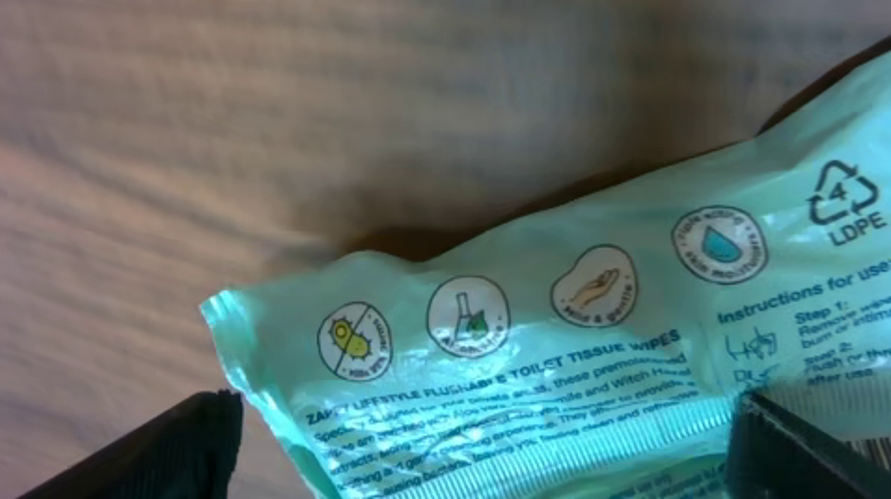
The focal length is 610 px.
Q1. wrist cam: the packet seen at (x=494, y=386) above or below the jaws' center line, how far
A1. up by 8 mm

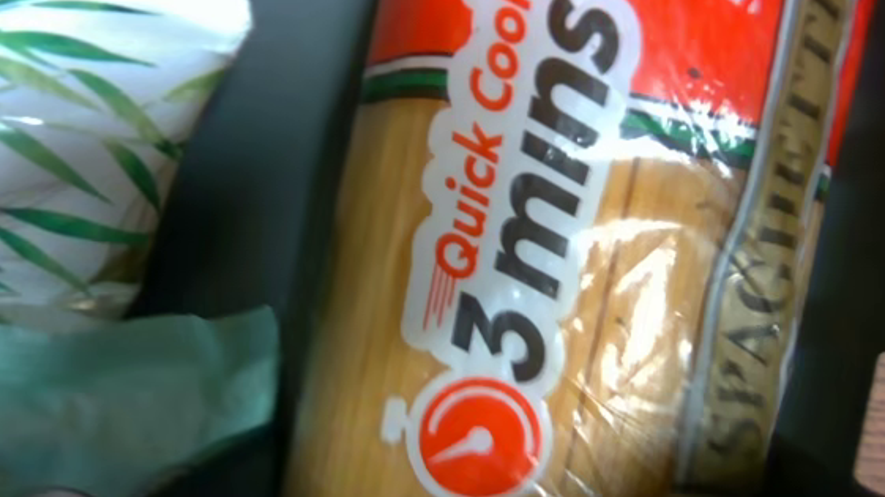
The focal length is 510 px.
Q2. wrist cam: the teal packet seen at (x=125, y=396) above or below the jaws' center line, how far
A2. up by 26 mm

